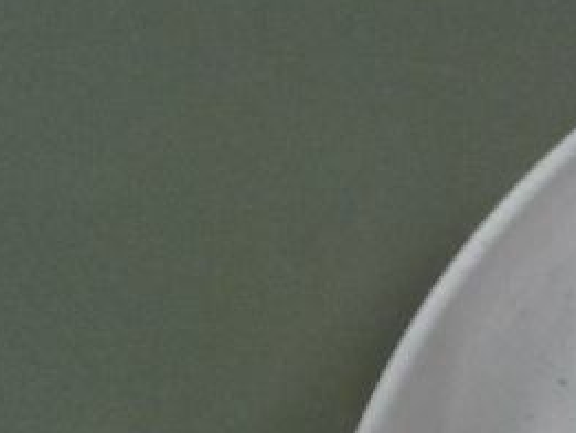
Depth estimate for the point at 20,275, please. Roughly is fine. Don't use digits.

One hundred seventy millimetres

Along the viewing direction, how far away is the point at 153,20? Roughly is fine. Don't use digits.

One hundred seventy-three millimetres

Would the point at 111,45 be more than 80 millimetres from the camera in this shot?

Yes

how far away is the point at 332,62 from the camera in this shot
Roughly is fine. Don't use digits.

One hundred seventy-two millimetres

